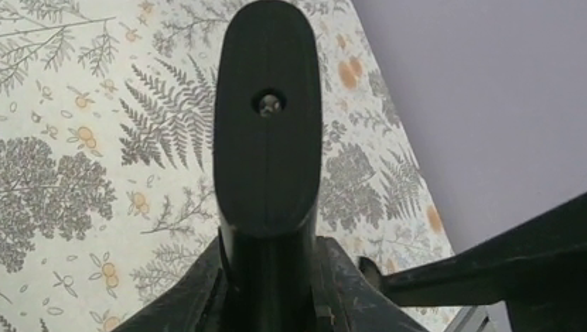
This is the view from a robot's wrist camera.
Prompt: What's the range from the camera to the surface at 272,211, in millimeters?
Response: 80 millimeters.

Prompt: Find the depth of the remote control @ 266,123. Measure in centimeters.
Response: 8.3 centimeters.

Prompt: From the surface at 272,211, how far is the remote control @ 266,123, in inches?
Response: 0.5 inches.

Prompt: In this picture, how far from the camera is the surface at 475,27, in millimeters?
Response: 824 millimeters.

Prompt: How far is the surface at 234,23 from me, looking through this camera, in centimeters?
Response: 8.9 centimeters.

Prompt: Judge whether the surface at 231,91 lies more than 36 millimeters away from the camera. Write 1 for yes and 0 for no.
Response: 1

